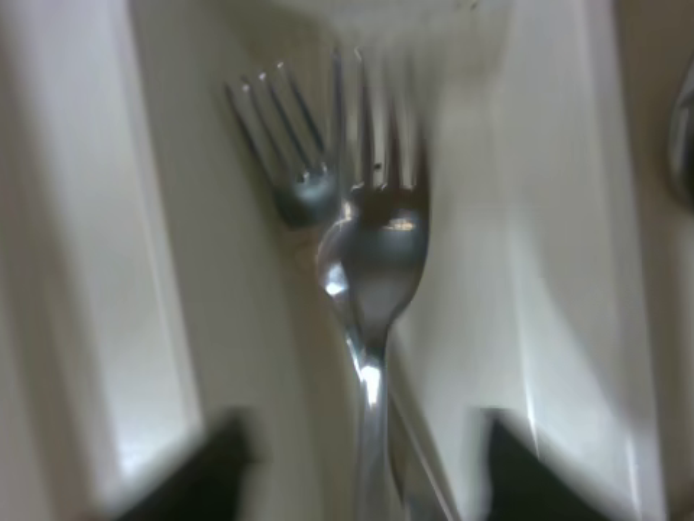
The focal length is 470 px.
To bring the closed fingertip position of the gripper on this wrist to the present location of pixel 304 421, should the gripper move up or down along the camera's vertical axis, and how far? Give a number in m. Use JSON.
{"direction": "down", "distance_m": 0.020}

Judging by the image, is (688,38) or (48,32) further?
(48,32)

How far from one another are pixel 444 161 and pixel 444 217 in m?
0.018

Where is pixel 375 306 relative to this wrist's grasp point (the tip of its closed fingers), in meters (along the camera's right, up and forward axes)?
(0.007, 0.020, 0.057)

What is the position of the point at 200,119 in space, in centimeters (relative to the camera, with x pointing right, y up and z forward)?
(-4.5, 4.3, 14.4)

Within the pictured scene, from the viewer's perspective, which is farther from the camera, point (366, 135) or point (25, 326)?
point (25, 326)

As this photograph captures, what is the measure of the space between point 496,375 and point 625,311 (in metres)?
0.043

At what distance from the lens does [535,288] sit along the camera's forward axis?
5.67 inches

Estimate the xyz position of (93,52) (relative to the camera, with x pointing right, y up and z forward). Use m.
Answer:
(-0.087, 0.071, 0.162)

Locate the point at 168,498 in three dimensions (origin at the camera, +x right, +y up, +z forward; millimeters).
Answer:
(-23, -31, 61)

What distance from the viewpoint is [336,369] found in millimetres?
156

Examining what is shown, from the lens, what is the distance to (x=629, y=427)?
0.136m

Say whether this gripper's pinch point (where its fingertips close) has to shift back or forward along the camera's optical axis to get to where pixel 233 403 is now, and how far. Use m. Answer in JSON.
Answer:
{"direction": "forward", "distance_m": 0.055}

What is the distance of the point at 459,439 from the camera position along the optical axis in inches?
6.06

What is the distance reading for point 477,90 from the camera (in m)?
0.140

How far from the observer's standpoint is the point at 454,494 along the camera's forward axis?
0.510ft

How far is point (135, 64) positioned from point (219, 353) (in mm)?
90

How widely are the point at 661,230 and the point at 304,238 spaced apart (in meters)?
0.109

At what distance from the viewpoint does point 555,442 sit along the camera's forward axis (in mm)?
145

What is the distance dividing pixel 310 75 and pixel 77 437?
150 millimetres

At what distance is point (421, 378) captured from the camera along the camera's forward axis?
0.154 m

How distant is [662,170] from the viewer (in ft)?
0.441

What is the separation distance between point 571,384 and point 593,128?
7.7 cm

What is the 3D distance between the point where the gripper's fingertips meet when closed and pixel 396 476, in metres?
0.075
